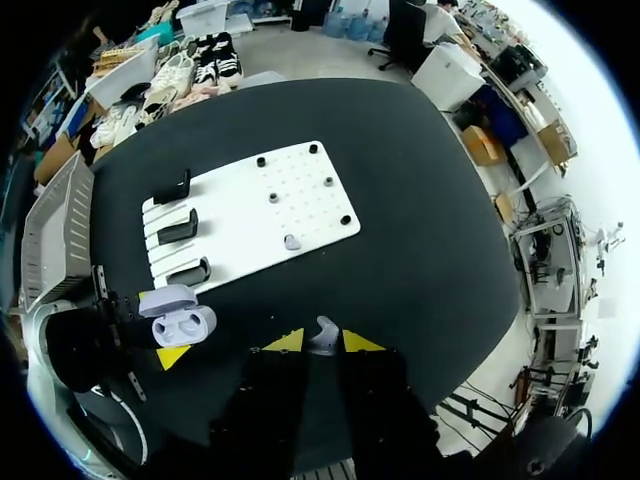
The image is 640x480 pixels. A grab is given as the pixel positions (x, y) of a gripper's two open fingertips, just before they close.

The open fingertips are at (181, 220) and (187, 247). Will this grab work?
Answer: Yes

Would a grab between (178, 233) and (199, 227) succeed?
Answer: No

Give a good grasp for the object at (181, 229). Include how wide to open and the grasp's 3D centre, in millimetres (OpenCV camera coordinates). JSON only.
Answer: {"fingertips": [[180, 219], [187, 248]], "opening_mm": 42, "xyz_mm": [-183, -23, 231]}

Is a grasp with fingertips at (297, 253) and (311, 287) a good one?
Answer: No

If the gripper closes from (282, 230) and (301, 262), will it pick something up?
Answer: Yes

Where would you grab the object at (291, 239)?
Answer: [[277, 241], [307, 250]]

